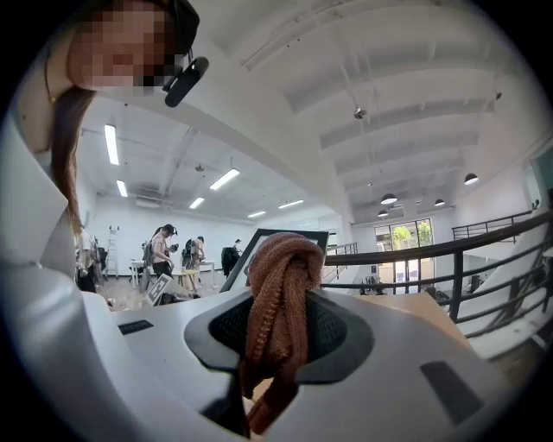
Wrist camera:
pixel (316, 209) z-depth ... 6.72 meters.
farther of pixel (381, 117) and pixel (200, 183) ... Pixel (200, 183).
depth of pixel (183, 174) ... 4.30 meters.
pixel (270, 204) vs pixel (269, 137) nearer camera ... Pixel (269, 137).
